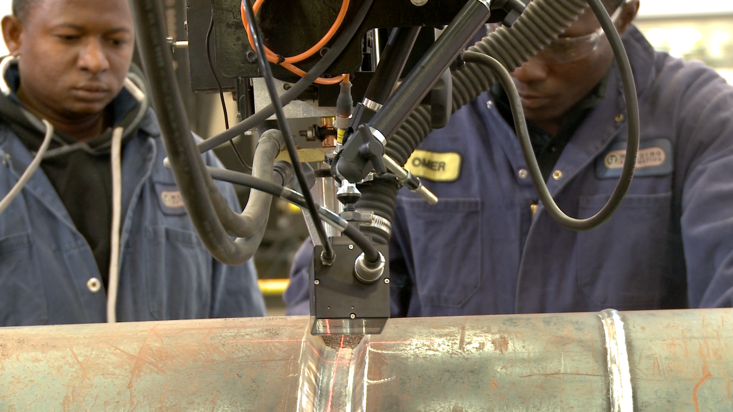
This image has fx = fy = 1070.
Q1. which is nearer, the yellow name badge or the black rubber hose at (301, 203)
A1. the black rubber hose

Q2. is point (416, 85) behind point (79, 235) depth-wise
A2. nope

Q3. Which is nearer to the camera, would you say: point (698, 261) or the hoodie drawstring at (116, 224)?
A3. point (698, 261)

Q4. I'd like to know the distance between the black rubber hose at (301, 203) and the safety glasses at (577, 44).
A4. 2.1 ft

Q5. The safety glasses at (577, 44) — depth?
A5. 4.9 ft

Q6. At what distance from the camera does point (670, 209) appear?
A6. 5.0 ft

